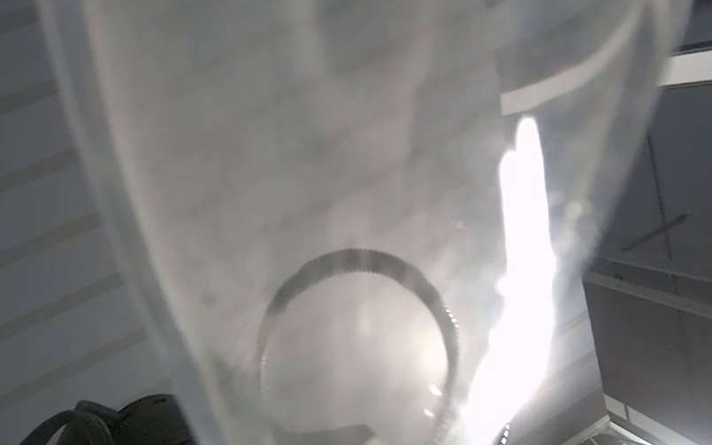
Q: What's the distance from my viewpoint to the spot at (42, 125)? Reply in plain English.
A: 52.2 centimetres or so.
Q: How far off is the spot at (71, 378) from whoever took this picture? Reply in plain English.
A: Roughly 55.2 centimetres from the viewpoint.
Q: Depth of the spot at (596, 401) from the viewer? Reply in plain English.
A: It's 81.2 centimetres away.
Q: Estimate how far from the lens the spot at (53, 260) is. Reply in plain English.
A: Approximately 53.6 centimetres.
Q: How far does the spot at (549, 396) lie from the point of view of this shot? Reply in plain English.
A: Around 78.3 centimetres.
Q: Depth estimate for the spot at (7, 226), please. Reply in plain English.
A: Close to 51.9 centimetres.
Q: What distance separates the spot at (549, 396) from the spot at (53, 260)? Reply in plain English.
A: About 61.6 centimetres.
